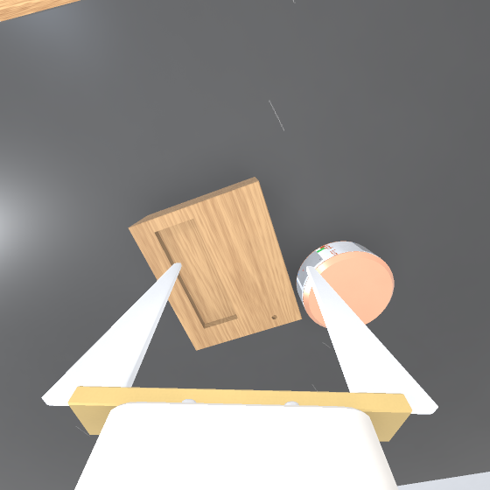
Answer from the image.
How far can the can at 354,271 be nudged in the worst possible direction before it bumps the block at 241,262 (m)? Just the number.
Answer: 0.006
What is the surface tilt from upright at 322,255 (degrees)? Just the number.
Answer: 0
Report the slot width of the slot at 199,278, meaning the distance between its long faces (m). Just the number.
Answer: 0.033
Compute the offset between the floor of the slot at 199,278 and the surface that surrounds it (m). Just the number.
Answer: 0.007
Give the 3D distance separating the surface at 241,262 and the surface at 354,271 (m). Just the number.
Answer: 0.101
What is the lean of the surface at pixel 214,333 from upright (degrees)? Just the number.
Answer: 90
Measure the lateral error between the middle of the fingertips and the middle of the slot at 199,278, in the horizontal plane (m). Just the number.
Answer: 0.043
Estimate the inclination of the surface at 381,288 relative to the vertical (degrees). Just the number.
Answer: 90
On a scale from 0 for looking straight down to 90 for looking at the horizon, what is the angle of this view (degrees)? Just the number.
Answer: 21
